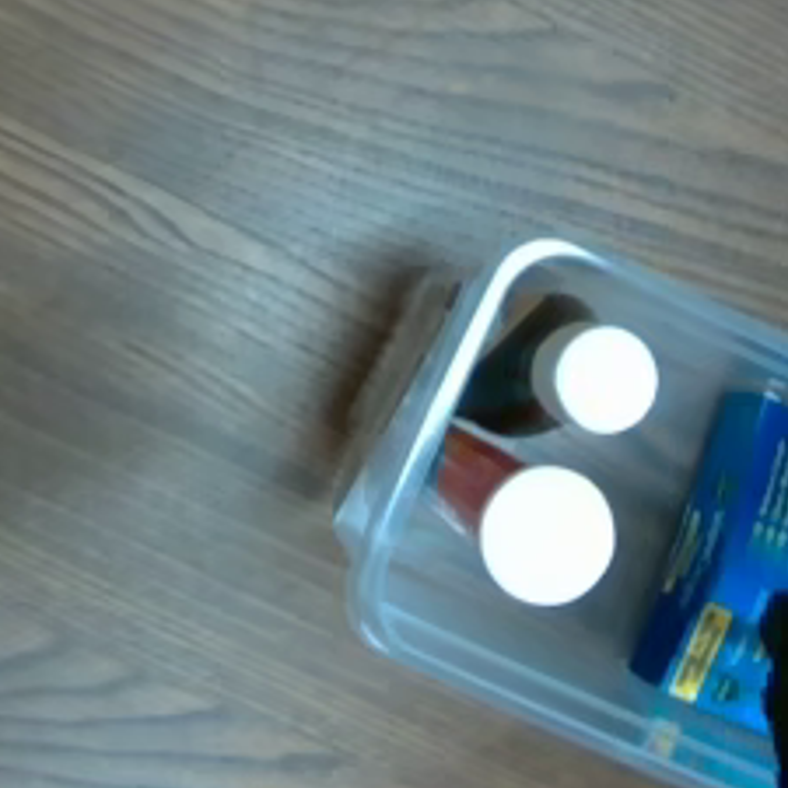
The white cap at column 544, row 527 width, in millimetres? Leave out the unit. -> 34
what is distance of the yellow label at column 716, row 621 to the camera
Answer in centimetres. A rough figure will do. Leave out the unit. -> 39
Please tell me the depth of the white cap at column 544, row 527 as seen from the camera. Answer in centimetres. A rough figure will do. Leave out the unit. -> 28
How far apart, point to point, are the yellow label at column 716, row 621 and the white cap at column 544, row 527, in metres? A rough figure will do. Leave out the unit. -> 0.15
